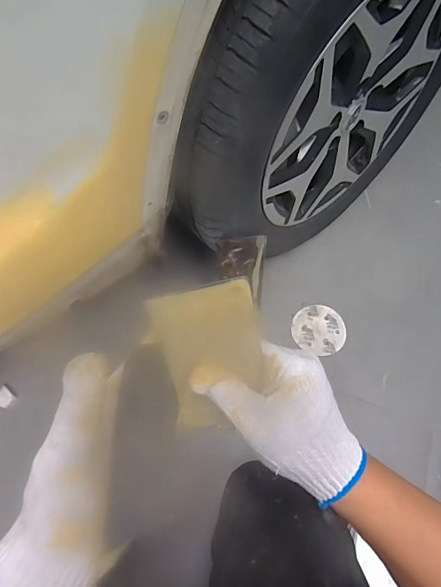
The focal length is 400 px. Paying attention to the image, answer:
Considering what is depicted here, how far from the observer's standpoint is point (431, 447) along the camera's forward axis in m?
0.81

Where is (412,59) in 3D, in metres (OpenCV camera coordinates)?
(0.356, -0.433, 0.735)

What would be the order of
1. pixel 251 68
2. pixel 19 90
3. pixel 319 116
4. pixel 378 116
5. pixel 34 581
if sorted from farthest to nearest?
1. pixel 378 116
2. pixel 319 116
3. pixel 251 68
4. pixel 19 90
5. pixel 34 581

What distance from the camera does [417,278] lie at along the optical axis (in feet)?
3.27

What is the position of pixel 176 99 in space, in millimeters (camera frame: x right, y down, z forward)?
(-44, -194, 397)

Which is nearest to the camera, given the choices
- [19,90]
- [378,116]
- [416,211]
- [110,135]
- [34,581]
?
[34,581]

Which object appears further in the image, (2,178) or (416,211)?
(416,211)

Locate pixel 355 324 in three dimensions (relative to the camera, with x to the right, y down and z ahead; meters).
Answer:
(0.325, 0.074, 0.956)

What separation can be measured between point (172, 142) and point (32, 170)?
0.16 meters

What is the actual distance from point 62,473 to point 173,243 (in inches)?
28.61

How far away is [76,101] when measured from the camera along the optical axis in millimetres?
334

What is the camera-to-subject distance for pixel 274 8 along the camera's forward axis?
1.458 ft

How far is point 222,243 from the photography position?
0.71 m

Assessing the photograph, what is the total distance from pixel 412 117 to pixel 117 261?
2.664 feet

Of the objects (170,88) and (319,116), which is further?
(319,116)

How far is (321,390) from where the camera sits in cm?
28.2

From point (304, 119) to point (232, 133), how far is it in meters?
0.15

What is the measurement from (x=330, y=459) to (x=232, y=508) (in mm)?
288

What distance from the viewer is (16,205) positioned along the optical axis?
1.141ft

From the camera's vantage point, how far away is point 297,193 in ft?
2.60

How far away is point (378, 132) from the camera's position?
87.7 cm

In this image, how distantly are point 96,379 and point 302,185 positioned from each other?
66.8 centimetres

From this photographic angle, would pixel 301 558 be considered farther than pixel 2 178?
Yes
